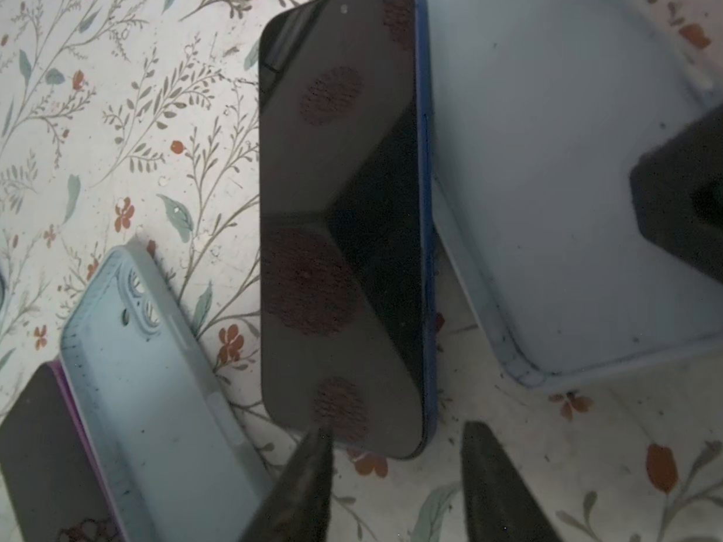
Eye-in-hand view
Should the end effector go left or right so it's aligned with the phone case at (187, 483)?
left
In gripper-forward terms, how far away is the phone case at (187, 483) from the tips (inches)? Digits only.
2
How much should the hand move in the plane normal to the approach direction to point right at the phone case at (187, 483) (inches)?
4 left, 3 down
